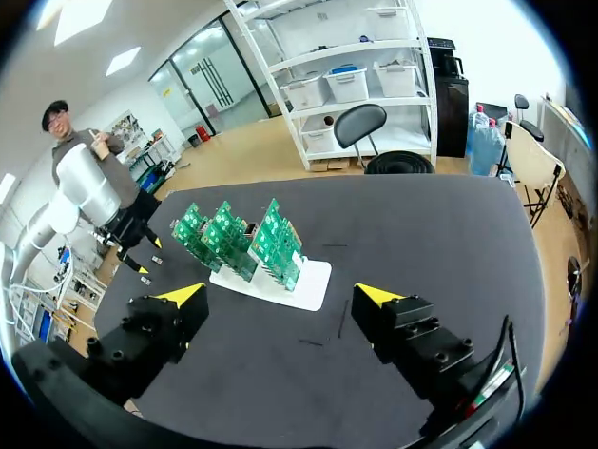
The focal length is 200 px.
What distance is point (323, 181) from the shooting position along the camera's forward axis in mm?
442

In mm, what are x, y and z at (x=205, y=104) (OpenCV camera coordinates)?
(-1831, -2400, 3163)

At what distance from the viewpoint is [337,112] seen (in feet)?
4.479

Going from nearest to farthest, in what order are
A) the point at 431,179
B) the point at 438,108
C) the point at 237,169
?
the point at 431,179
the point at 438,108
the point at 237,169

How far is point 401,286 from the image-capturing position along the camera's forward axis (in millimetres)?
239

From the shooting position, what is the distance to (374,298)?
9.3 cm

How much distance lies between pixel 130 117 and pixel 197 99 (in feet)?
5.002

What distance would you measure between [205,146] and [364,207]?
4153 mm

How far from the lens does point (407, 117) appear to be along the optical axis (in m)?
1.442

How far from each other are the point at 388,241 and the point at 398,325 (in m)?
0.243

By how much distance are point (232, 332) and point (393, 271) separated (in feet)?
0.860

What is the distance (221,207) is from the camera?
0.793 feet

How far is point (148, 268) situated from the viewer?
46.5 cm

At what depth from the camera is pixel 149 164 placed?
3.142m

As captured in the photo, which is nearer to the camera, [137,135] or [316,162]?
[316,162]

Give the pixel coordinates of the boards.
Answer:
[244,239]

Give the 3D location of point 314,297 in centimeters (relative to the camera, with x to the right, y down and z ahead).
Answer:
(2.2, 10.3, 27.1)

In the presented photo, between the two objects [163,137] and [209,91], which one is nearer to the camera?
[209,91]
